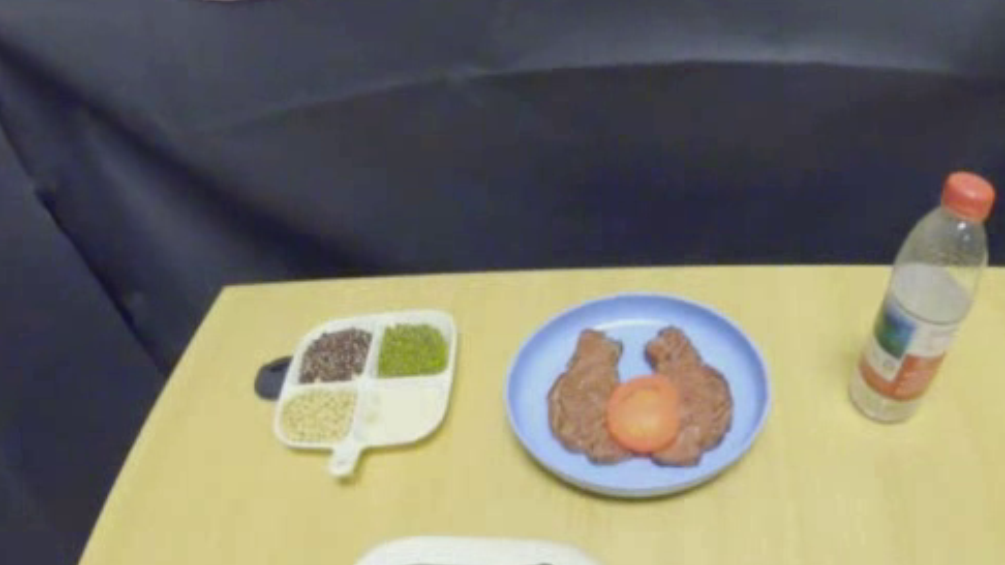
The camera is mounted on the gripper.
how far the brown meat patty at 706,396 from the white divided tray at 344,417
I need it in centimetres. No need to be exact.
Approx. 29cm
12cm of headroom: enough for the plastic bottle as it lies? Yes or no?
No
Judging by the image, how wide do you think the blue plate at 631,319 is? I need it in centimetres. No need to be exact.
Approx. 21cm
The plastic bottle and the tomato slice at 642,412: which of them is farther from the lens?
The tomato slice
